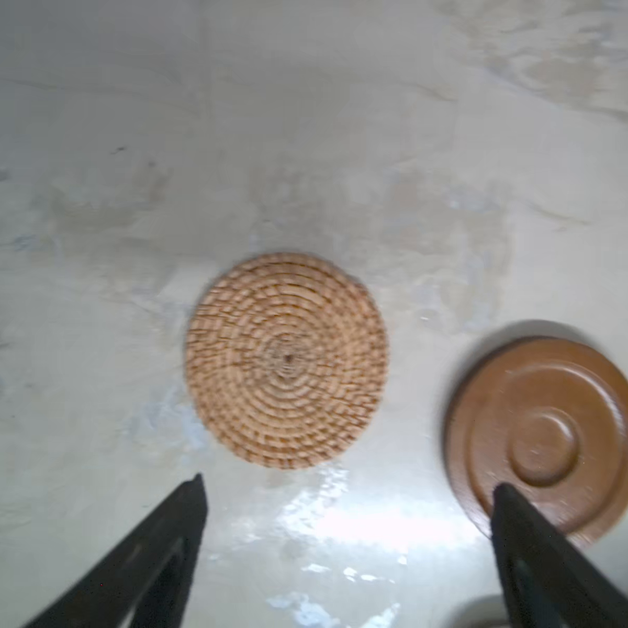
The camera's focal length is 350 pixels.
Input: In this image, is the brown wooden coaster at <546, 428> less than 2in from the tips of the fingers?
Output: No.
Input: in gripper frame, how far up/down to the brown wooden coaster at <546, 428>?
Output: Down 2.0in.
